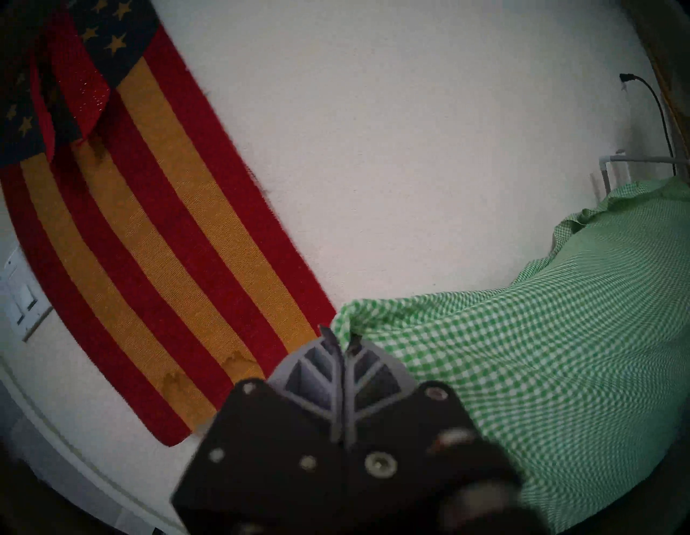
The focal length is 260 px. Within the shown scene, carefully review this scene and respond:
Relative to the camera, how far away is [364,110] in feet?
1.209

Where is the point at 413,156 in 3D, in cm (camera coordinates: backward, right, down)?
(-40.2, 11.1, -17.2)

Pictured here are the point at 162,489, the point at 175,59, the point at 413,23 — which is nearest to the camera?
the point at 175,59

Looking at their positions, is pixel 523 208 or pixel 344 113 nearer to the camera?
pixel 344 113

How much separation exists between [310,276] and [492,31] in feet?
1.848

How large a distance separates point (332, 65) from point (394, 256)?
299mm

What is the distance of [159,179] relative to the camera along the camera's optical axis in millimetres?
308

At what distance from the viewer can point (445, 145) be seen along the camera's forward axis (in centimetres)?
41.3

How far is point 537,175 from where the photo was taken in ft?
1.560

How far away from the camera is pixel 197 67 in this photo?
0.975 ft

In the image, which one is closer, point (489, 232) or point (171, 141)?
point (171, 141)

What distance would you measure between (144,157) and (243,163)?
12.9cm

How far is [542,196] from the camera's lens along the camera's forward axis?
488 mm

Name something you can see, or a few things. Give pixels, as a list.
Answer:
- cloth (541, 336)

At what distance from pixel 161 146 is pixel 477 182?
488mm

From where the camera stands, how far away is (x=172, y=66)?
0.922ft

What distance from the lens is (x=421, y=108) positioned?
39.1cm

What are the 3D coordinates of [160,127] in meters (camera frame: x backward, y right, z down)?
(-0.295, -0.233, -0.177)
